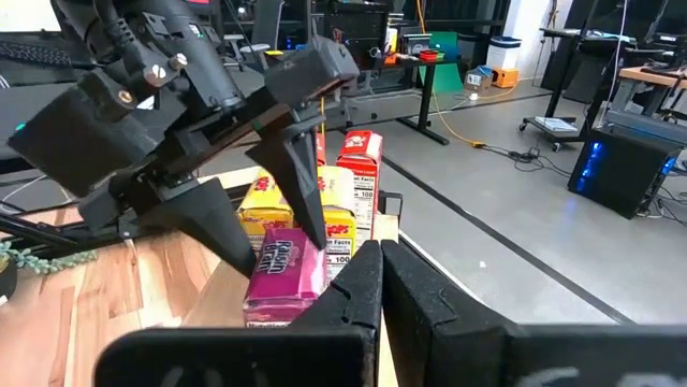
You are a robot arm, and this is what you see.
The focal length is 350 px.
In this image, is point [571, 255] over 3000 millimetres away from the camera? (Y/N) N
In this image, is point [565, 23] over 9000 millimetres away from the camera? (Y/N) N
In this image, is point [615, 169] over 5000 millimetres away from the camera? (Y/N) N
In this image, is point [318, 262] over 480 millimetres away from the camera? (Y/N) N
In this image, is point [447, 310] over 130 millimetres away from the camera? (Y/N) N
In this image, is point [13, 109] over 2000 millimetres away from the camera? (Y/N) N
